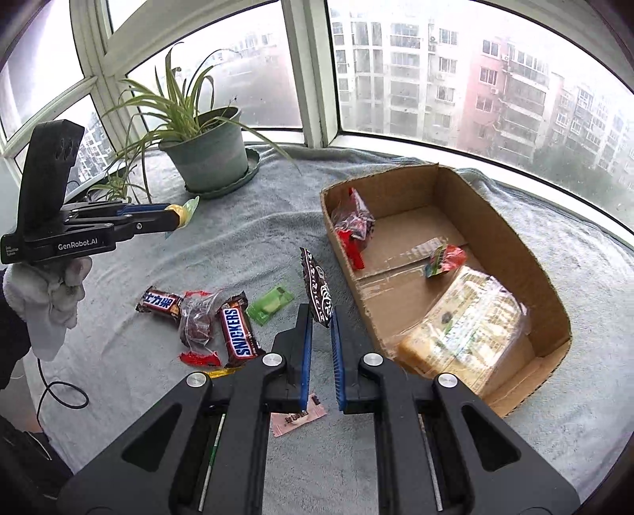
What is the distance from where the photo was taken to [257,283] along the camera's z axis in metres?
0.260

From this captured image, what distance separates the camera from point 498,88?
0.763 ft

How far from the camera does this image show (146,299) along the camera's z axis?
238mm

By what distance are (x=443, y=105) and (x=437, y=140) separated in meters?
0.066

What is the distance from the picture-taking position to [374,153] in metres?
0.390

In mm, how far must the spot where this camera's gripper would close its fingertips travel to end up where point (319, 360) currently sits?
92

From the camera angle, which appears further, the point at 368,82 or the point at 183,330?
the point at 368,82

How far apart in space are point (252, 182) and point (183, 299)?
0.230m

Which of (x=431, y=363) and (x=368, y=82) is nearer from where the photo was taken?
(x=431, y=363)

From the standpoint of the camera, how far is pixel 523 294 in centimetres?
17.7

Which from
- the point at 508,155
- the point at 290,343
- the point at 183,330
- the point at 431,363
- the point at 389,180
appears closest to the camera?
the point at 290,343

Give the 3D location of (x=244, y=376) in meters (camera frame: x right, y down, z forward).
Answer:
(-0.023, 0.039, 0.066)

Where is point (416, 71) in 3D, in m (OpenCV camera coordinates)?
(0.152, -0.279, 0.281)

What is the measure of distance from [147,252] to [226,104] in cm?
36.7

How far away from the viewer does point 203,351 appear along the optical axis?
0.650ft

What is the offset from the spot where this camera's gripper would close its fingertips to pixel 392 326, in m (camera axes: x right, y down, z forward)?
(0.066, 0.033, 0.079)

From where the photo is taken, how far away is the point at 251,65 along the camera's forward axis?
36.3 cm

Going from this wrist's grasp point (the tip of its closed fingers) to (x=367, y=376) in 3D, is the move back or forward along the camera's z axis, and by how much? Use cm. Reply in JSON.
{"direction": "back", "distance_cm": 5.7}

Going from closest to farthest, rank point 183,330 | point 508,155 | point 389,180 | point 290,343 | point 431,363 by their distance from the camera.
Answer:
point 290,343, point 431,363, point 183,330, point 389,180, point 508,155

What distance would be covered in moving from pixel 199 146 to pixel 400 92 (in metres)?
0.325

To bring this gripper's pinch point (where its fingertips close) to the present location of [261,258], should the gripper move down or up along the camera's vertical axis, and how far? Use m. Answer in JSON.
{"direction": "up", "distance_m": 0.027}

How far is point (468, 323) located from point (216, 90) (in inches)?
23.90

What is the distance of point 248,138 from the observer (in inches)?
18.87

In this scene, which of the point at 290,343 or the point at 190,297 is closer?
the point at 290,343

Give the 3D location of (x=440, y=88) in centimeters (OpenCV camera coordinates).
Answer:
(19.1, -25.4, 28.6)

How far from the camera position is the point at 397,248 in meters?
0.262

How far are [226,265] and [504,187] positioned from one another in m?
0.443
